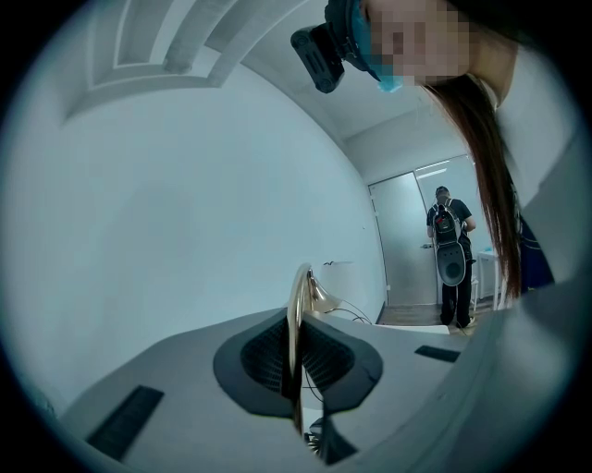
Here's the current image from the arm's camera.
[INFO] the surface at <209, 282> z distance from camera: 1 ft.
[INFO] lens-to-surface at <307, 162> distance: 3 ft.
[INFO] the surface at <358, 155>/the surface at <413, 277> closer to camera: The surface at <413, 277>.
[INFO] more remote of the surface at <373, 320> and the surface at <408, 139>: The surface at <408, 139>.
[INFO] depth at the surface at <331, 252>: 3 ft.
